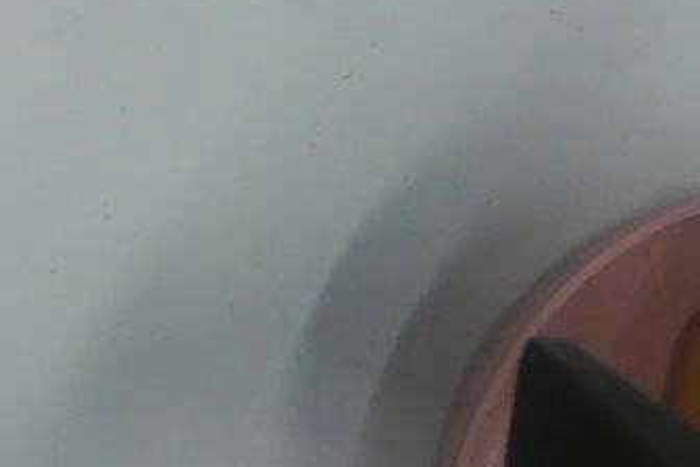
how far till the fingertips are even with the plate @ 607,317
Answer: ~12.5cm
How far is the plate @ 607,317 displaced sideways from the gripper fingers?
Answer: Right: 10.4cm
